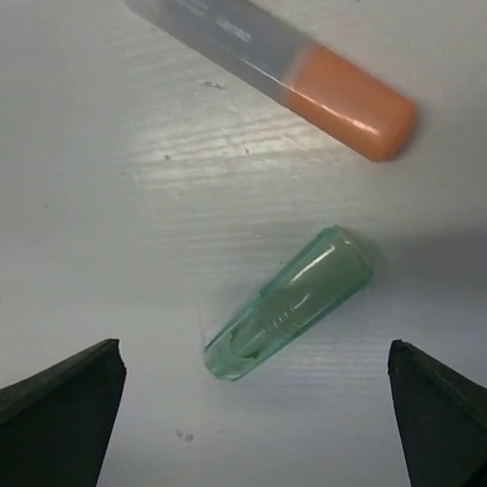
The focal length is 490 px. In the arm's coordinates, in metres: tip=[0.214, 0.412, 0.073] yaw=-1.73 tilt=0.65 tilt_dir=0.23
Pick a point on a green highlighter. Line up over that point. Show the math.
Green highlighter: pixel (289, 304)
Where the gripper would land: (295, 306)
Offset right in the image: about -0.003 m
Offset up in the image: about 0.001 m
Image right, in the arm's axes = (cos(yaw), sin(yaw)) = (cos(-1.73), sin(-1.73)) = (-0.159, -0.987)
Image up, in the arm's axes = (-sin(yaw), cos(yaw)) = (0.987, -0.159)
Move = offset right * image right + offset up * image up = -0.003 * (-0.159, -0.987) + 0.001 * (0.987, -0.159) = (0.001, 0.003) m
New position = tip + move = (0.214, 0.412) + (0.001, 0.003) = (0.215, 0.415) m
Distance to move = sqrt(0.001^2 + 0.003^2) = 0.003 m
Lined up already (within 0.02 m)? 0.003 < 0.02, so yes
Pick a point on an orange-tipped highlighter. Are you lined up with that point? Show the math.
Orange-tipped highlighter: pixel (275, 72)
Where the gripper would land: (295, 306)
Offset right in the image: about -0.008 m
Offset up in the image: about 0.086 m
Image right, in the arm's axes = (cos(yaw), sin(yaw)) = (cos(-1.73), sin(-1.73)) = (-0.159, -0.987)
Image up, in the arm's axes = (-sin(yaw), cos(yaw)) = (0.987, -0.159)
Move = offset right * image right + offset up * image up = -0.008 * (-0.159, -0.987) + 0.086 * (0.987, -0.159) = (0.086, -0.006) m
New position = tip + move = (0.214, 0.412) + (0.086, -0.006) = (0.300, 0.406) m
Distance to move = sqrt(0.086^2 + (-0.006)^2) = 0.086 m
Lined up (within 0.02 m)? 0.086 >= 0.02, so no
